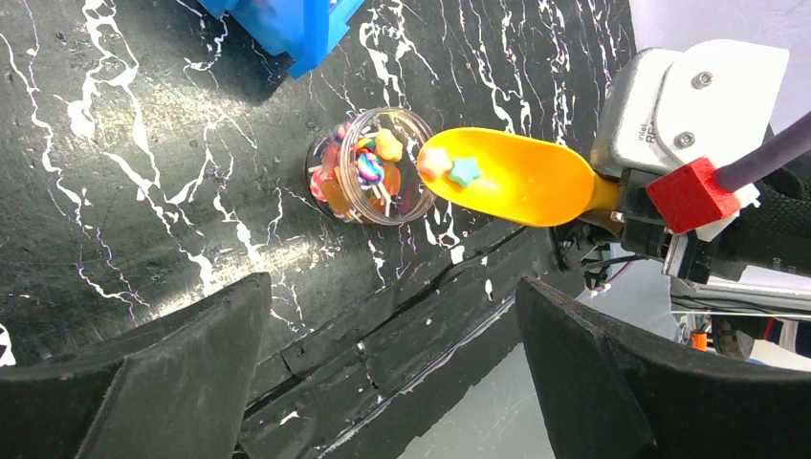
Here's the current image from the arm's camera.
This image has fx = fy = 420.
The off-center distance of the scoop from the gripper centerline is eleven centimetres to the right.
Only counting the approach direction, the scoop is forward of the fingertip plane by fourteen centimetres.
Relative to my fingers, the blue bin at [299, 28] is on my left.
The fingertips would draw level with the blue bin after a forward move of seventeen centimetres.
